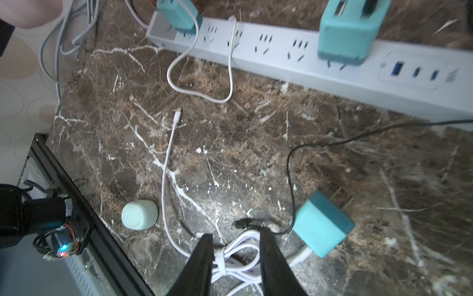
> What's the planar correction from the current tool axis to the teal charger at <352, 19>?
right by 3.3 inches, up by 4.4 inches
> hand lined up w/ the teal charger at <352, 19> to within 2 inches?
no
